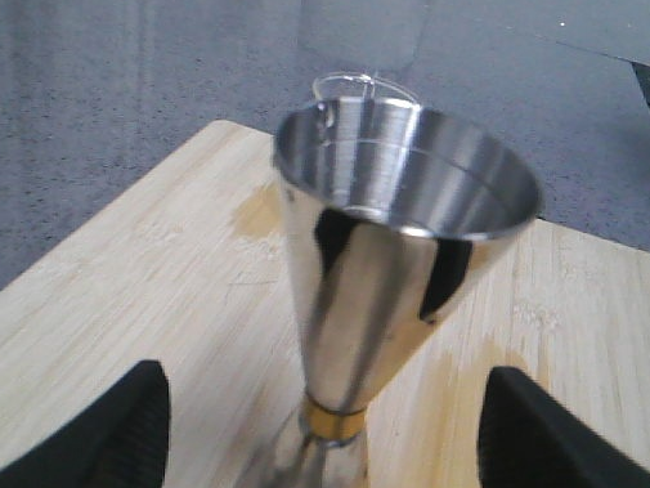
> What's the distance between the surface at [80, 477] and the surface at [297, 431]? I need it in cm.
8 centimetres.
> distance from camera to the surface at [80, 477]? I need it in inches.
3 inches.
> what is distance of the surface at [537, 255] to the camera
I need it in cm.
31 centimetres.
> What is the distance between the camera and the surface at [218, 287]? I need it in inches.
10 inches.
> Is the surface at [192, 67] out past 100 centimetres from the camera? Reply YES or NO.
NO.
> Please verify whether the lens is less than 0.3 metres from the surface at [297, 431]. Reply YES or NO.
YES.
